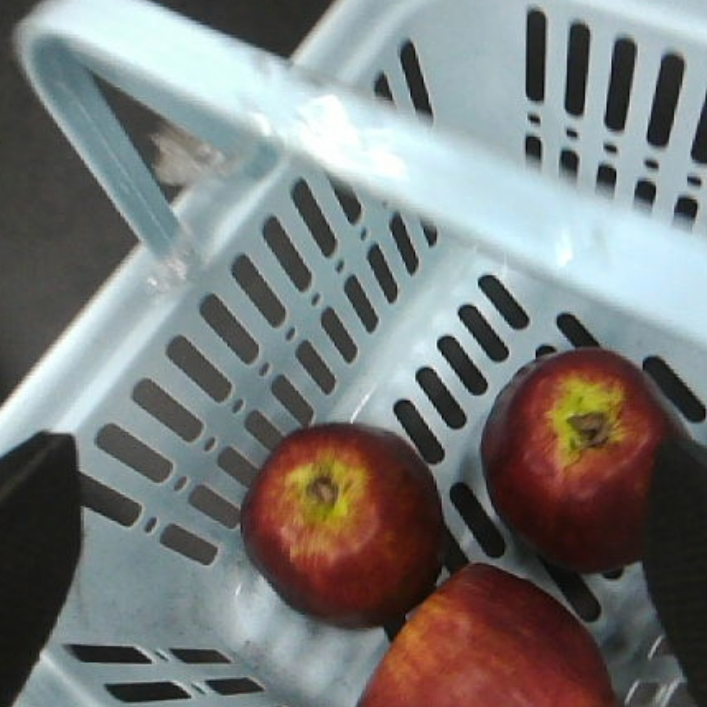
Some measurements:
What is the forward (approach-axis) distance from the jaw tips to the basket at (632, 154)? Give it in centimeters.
About 20.0 centimeters.
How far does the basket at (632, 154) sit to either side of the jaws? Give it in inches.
Right by 3.9 inches.
